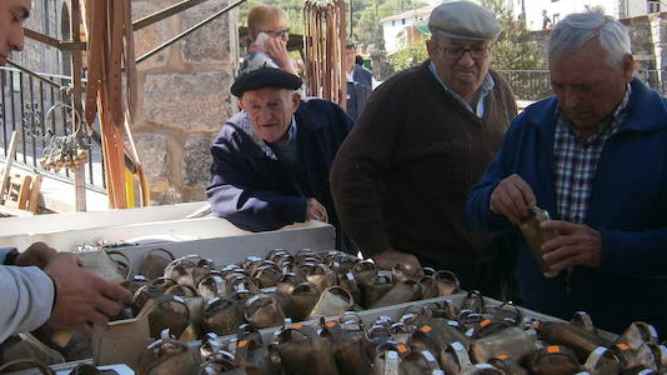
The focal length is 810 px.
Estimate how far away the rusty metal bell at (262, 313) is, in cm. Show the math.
Edge pixels: (244, 311), (284, 311)
Physical size ≈ 10.3 cm
Size in the image = 284 - 244 = 40 px
Depth = focal length * physical size / size in the image = 810 * 10.3 / 40 = 208.6 cm
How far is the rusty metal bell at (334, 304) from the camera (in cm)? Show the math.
Edge pixels: (309, 314), (354, 307)
Physical size ≈ 12.0 cm
Size in the image = sqrt((354 - 309)^2 + (314 - 307)^2) = 46 px
Depth = focal length * physical size / size in the image = 810 * 12.0 / 46 = 211.3 cm
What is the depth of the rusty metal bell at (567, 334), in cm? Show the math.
Edge pixels: (543, 317), (604, 345)
Physical size ≈ 15.0 cm
Size in the image = sqrt((604 - 543)^2 + (345 - 317)^2) = 67 px
Depth = focal length * physical size / size in the image = 810 * 15.0 / 67 = 181.3 cm
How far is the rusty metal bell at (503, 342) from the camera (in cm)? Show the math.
Edge pixels: (470, 345), (537, 344)
Physical size ≈ 14.3 cm
Size in the image = sqrt((537 - 470)^2 + (345 - 344)^2) = 67 px
Depth = focal length * physical size / size in the image = 810 * 14.3 / 67 = 172.9 cm
